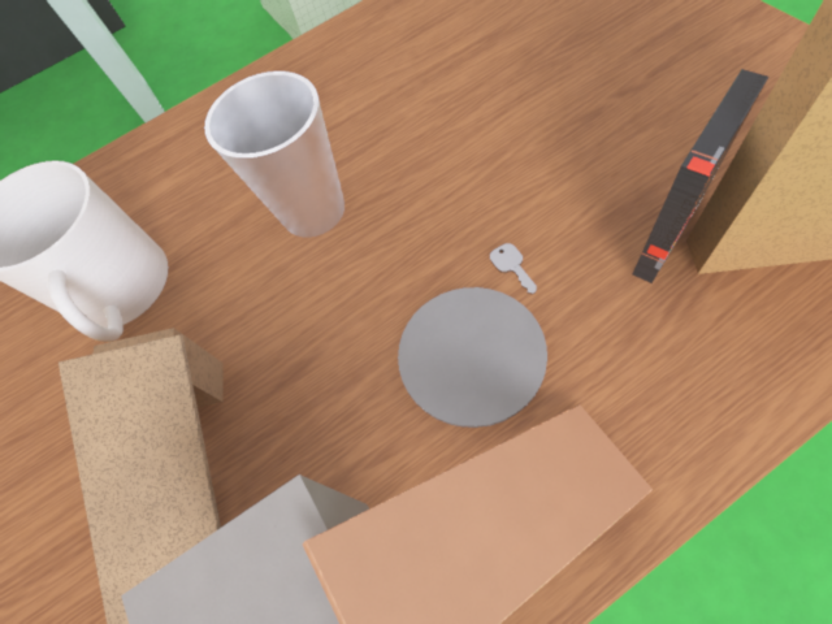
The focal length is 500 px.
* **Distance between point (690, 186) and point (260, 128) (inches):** 11.6
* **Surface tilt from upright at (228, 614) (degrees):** 90
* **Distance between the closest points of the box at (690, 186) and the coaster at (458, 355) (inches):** 3.0
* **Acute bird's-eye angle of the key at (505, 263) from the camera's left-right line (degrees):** 61
